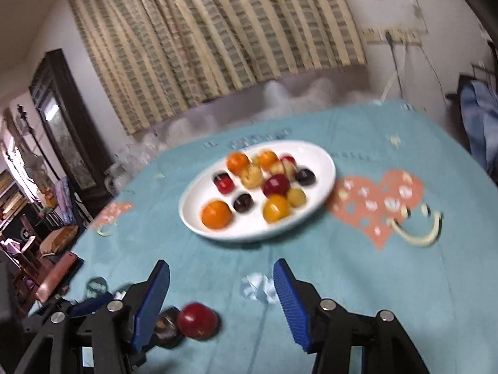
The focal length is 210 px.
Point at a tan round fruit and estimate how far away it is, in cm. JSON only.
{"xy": [251, 176], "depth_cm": 34.3}
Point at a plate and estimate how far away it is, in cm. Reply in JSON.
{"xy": [190, 202], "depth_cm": 37.4}
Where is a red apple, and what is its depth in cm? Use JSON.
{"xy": [197, 322], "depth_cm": 18.1}
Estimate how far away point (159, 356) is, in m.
0.187
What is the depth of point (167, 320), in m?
0.202
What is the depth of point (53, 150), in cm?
145.7
